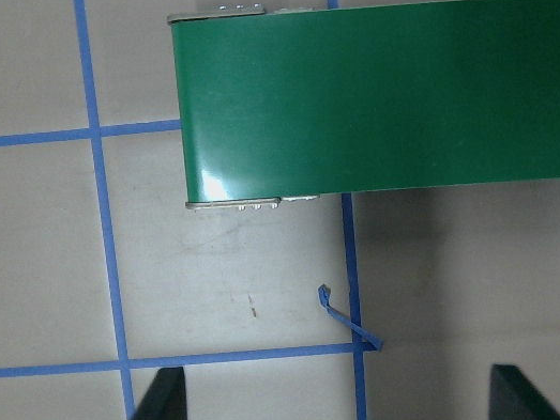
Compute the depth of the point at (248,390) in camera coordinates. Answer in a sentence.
Its depth is about 20.6 inches.
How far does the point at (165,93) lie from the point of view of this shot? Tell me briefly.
About 19.1 inches from the camera.
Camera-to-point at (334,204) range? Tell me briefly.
19.3 inches.
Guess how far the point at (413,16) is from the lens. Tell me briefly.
Roughly 15.4 inches.
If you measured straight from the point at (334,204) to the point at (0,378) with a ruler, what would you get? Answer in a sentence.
I get 15.5 inches.
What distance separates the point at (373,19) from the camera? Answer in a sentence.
Its depth is about 15.5 inches.
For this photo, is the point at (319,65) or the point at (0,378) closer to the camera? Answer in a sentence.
Pretty sure it's the point at (319,65).
